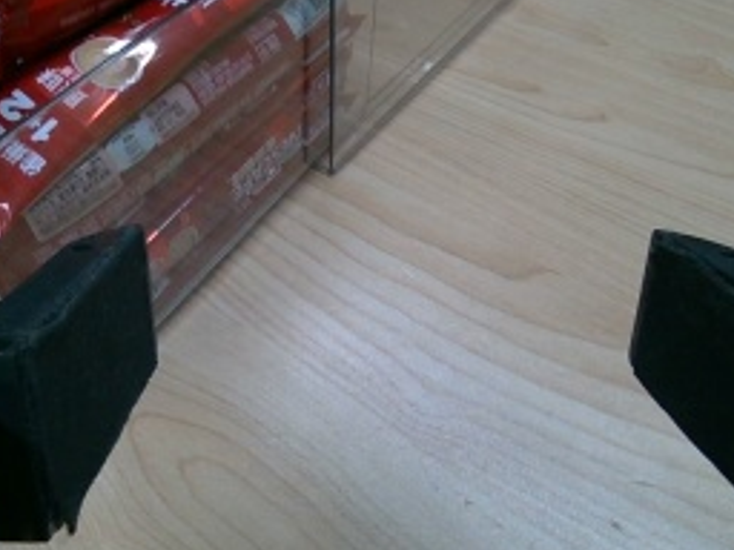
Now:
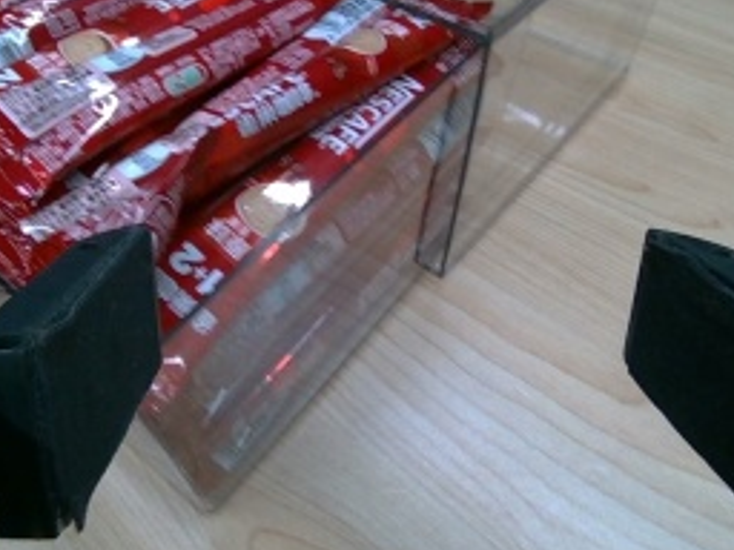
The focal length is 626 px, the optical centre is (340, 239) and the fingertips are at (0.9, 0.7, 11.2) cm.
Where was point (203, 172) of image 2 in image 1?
[26, 15]
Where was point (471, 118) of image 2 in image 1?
out of view
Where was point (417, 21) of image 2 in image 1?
out of view
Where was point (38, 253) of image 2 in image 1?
out of view
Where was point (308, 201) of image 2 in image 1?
[146, 52]
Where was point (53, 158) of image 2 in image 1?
out of view
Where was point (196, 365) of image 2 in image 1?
[25, 208]
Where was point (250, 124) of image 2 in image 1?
out of view
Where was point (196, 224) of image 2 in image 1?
[28, 74]
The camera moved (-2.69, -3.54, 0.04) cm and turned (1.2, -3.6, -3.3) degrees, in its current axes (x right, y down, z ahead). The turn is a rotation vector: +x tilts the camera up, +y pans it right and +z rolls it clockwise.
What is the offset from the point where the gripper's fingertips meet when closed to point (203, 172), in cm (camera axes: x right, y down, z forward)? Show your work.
Same point in image 1: (26, 15)
Lens distortion: small
With the camera's turn undone = (26, 15) rotated by (-1.2, 3.6, 3.3) degrees = (88, 20)
Shift in y = 20 - 172 = -152 px
Pixels from centre = 20 - 239 = -219 px
Depth = (focal length * move down - pixels from centre * move ahead) / shift = (626 * (-3.54) - (-219) * 0.04) / (-152) = (-2216.04 - (-8.76)) / (-152) = -2207.28 / (-152) = 14.5 cm
Right of the camera = (x - centre x) * depth / focal length = (203 - 340) * 14.5 / 626 = -3.2 cm
Down from the camera = (y - centre y) * depth / focal length = (172 - 239) * 14.5 / 626 = -1.6 cm
From the fingertips = (right, down, depth) - fingertips = (-3.2, -1.6, 14.5) - (0.9, 0.7, 11.2) = (-4.1, -2.3, 3.3) cm
Would the fingertips close on that exact spot? no
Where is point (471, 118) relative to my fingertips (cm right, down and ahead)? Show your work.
Same point in image 1: out of view, so can't triangulate
Depth ≈ 19.1 cm
Right of the camera = (x - centre x) * depth / focal length = (471 - 340) * 19.1 / 626 = 4.0 cm
Down from the camera = (y - centre y) * depth / focal length = (118 - 239) * 19.1 / 626 = -3.7 cm
From the fingertips = (right, down, depth) - fingertips = (4.0, -3.7, 19.1) - (0.9, 0.7, 11.2) = (3.1, -4.4, 7.9) cm
Would the fingertips close on that exact spot? no
